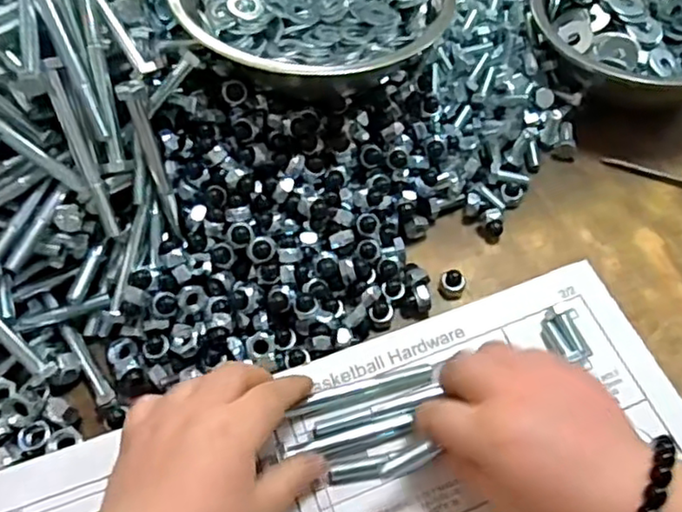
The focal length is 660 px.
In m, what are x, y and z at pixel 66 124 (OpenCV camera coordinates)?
(-0.156, -0.076, 0.386)

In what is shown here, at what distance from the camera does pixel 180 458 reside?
0.305 m

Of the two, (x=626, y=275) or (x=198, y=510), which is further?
(x=626, y=275)

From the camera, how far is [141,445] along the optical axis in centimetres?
32.1

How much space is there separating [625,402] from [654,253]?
4.92 inches

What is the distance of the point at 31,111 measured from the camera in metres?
0.399

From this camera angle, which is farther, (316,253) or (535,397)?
(316,253)

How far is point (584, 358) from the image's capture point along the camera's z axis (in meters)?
0.382

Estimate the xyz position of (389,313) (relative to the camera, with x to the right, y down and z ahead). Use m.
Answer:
(0.032, 0.036, 0.420)

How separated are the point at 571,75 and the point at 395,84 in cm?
15.2

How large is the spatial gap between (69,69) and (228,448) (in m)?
0.233

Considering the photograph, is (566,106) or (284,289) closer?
(284,289)

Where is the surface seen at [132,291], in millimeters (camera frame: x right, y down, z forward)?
(-124, 21, 407)

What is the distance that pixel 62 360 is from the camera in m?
0.402

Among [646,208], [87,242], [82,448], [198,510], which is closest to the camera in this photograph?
[198,510]

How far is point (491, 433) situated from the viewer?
0.294m

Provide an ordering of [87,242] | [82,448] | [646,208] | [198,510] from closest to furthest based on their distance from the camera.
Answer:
[198,510] → [82,448] → [87,242] → [646,208]

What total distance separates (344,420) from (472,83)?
26.1 centimetres

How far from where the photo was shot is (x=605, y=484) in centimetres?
27.5

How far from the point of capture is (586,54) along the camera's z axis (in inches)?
18.39

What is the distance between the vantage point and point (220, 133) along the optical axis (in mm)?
429

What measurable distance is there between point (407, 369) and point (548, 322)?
0.301 ft

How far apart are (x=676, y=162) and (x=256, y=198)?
31.8cm
